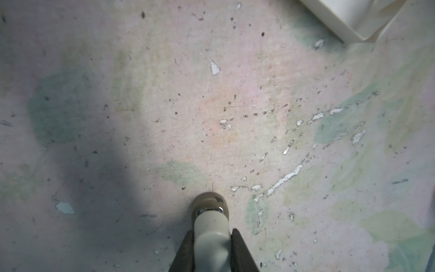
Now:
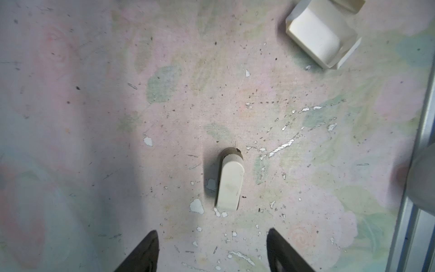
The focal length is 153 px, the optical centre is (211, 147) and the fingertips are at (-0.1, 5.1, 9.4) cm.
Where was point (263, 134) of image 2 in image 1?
[255, 166]
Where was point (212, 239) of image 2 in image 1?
out of view
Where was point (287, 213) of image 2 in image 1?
[299, 260]
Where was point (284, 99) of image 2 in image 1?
[283, 105]
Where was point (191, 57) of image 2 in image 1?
[100, 49]
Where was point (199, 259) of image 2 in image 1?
out of view
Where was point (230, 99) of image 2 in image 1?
[192, 118]
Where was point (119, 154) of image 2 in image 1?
[22, 236]
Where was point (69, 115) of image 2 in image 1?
out of view
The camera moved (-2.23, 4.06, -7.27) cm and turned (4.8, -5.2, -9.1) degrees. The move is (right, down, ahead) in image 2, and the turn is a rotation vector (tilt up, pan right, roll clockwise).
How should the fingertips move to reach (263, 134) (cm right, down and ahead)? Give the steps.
In image 1: (255, 166)
Lens distortion: small
Without the rotation = (255, 166) rotated by (-4.8, 5.2, 9.1) degrees = (266, 188)
Parallax in y = 188 - 134 = 54 px
Pixels from centre = 188 - 147 = 41 px
Depth = (focal length * move down - pixels from centre * move ahead) / parallax = (153 * 4.06 - 41 * (-7.27)) / 54 = (621.18 - (-298.07)) / 54 = 919.25 / 54 = 17.0 cm
Right of the camera = (x - centre x) * depth / focal length = (263 - 211) * 17.0 / 153 = 5.8 cm
Down from the camera = (y - centre y) * depth / focal length = (134 - 147) * 17.0 / 153 = -1.4 cm
Offset = (right, down, depth) - fingertips = (5.8, -1.4, 17.0) - (-0.1, 5.1, 9.4) = (5.9, -6.5, 7.6) cm
If I closed now, would that point be between the fingertips? no
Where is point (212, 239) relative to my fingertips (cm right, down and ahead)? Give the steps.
In image 1: out of view, so can't triangulate
Estimated depth ≈ 20.9 cm
Right of the camera ≈ 0.1 cm
Down from the camera ≈ 11.6 cm
Offset = (right, down, depth) - fingertips = (0.1, 11.6, 20.9) - (-0.1, 5.1, 9.4) = (0.2, 6.5, 11.5) cm
If I closed now, would that point be between the fingertips? no
